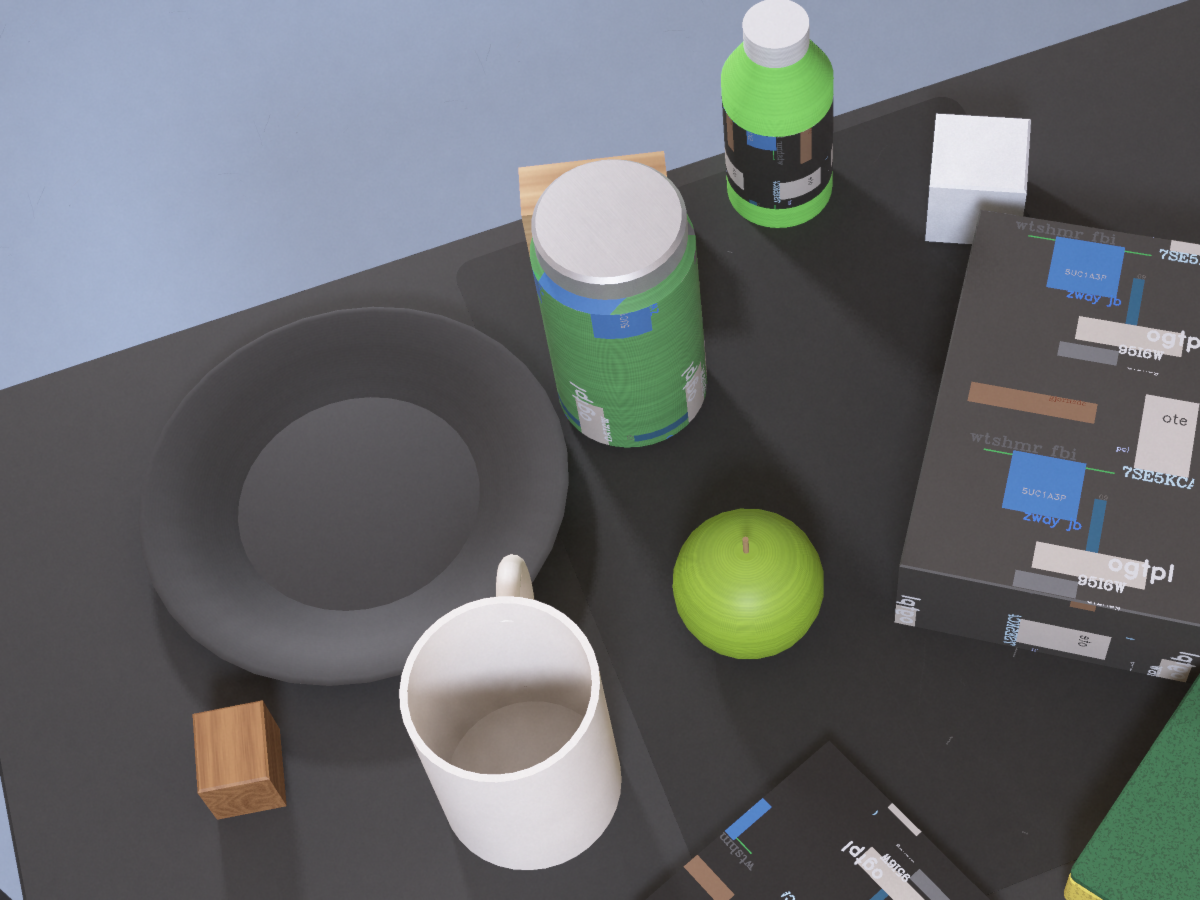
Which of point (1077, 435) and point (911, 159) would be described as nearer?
point (1077, 435)

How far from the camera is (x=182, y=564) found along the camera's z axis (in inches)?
35.06

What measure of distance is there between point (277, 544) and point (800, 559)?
246 mm

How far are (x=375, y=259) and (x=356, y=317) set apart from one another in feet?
3.71

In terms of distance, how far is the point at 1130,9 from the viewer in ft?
7.03

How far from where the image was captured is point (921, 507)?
0.82 m

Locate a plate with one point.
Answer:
(349, 491)

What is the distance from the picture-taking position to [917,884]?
2.588ft

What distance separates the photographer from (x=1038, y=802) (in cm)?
81.1

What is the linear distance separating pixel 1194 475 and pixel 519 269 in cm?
34.2

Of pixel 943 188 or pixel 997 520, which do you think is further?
pixel 943 188

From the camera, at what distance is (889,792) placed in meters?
0.82

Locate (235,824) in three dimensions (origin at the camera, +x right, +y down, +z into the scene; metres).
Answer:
(-0.156, 0.160, 0.839)

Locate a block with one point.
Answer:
(975, 173)

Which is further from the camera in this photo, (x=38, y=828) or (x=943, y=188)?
(x=943, y=188)

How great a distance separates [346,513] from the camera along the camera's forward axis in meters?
0.91

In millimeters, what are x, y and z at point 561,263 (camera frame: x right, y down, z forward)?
(-16, -77, 809)

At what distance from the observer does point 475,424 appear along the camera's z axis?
3.026ft

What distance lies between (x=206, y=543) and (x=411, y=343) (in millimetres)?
136
